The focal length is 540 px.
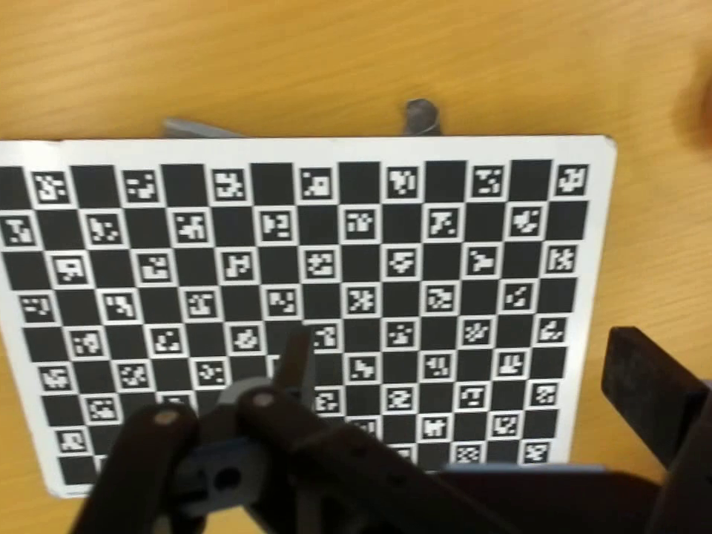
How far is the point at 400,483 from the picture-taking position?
8.3 centimetres

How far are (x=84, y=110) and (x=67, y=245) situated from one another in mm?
65

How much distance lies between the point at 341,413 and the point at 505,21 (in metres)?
0.215

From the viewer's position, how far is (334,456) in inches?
3.49

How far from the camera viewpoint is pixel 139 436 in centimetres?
10.0

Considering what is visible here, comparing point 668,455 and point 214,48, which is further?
point 214,48

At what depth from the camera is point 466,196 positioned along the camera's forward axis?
25.7cm

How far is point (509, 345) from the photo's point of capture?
11.33 inches

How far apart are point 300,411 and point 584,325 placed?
0.721 ft

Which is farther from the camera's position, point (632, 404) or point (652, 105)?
point (652, 105)

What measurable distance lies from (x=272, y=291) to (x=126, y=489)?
0.186 m

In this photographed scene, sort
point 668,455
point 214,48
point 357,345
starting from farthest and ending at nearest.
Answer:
point 357,345, point 214,48, point 668,455

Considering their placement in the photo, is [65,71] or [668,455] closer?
[668,455]

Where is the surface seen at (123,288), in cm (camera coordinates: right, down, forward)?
(-11.4, 1.1, 26.8)

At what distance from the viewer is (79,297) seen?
26.8 centimetres

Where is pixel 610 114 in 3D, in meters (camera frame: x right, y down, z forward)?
(0.125, -0.075, 0.267)

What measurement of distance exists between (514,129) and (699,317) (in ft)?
0.500

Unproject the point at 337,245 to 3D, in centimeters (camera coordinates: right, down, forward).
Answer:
(-0.9, -1.1, 26.4)

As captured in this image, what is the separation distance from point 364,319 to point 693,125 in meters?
0.191

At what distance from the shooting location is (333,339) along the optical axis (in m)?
0.283

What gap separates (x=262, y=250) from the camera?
26.3 centimetres

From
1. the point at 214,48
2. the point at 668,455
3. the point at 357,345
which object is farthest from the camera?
the point at 357,345

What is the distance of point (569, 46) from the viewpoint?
25.8cm
